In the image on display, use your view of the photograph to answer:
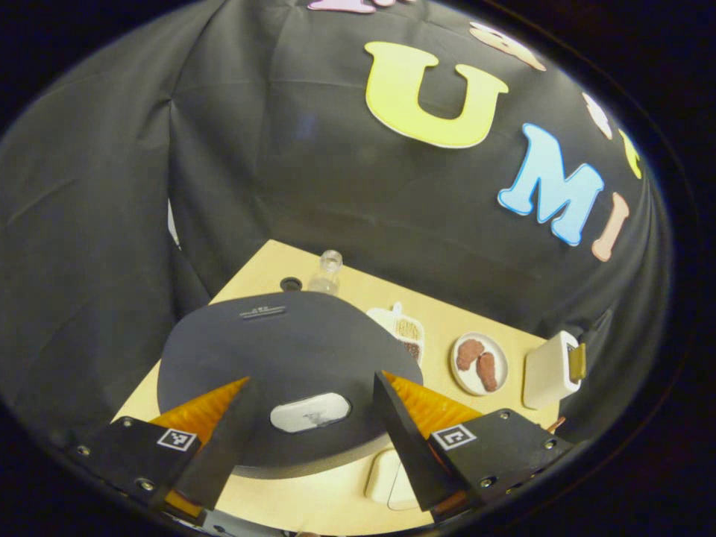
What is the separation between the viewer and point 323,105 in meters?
0.469

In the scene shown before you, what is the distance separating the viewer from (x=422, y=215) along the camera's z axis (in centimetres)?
64.6

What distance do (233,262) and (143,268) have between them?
14.74 inches

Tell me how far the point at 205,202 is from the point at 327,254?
1.819ft

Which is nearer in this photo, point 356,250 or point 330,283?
point 330,283

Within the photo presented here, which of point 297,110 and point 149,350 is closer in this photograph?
point 297,110

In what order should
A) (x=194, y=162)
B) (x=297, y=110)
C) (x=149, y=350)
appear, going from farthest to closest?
1. (x=149, y=350)
2. (x=194, y=162)
3. (x=297, y=110)

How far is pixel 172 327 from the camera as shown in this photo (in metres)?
0.775

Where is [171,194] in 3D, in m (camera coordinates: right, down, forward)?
(-0.664, -0.324, 0.633)

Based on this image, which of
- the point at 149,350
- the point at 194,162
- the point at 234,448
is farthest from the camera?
the point at 149,350

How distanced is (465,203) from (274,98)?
2.009ft

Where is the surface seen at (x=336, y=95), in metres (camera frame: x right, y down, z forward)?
(-0.026, -0.492, 0.448)

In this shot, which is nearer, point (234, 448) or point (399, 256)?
point (234, 448)

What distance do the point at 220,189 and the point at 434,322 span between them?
826 millimetres

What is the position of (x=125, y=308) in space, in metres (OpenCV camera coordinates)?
(-0.801, 0.156, 0.523)

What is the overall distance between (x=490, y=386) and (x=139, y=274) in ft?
3.826

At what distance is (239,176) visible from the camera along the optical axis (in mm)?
627

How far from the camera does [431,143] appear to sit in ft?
1.650

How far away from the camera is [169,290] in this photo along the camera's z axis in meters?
0.719

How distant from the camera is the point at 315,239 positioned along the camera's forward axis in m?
0.758

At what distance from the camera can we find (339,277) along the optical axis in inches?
28.26

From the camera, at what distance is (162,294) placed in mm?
684

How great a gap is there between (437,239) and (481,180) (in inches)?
9.65
